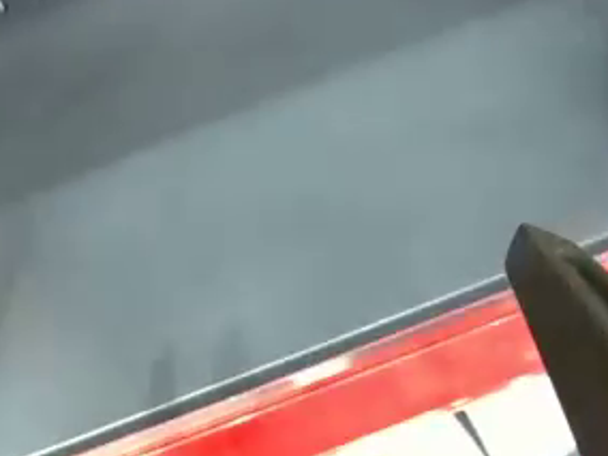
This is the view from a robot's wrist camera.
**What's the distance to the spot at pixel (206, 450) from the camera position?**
270 mm.

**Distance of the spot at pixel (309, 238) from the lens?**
312 mm.

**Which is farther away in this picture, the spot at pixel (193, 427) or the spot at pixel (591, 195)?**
The spot at pixel (591, 195).

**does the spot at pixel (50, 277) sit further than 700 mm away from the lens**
No.

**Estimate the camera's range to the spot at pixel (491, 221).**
307 mm.

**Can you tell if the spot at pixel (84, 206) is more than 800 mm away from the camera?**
No.

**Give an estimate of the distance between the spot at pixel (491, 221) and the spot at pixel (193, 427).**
148 mm.

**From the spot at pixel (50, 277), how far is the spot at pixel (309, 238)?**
122 mm.

